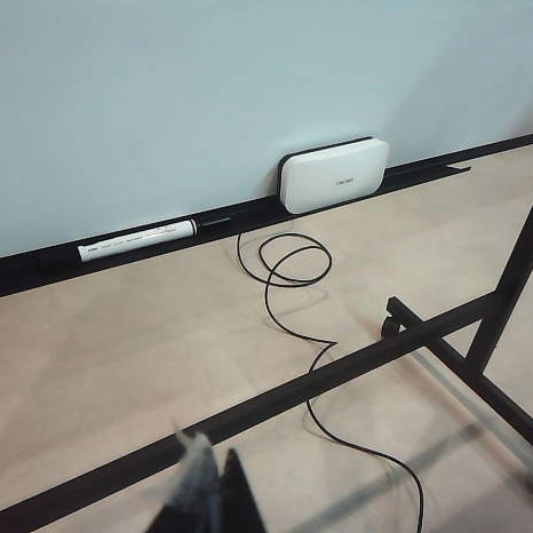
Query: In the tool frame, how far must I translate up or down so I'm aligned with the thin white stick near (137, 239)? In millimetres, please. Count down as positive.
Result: 133
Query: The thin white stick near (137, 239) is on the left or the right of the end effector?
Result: left
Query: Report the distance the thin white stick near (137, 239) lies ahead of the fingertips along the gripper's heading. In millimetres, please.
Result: 355
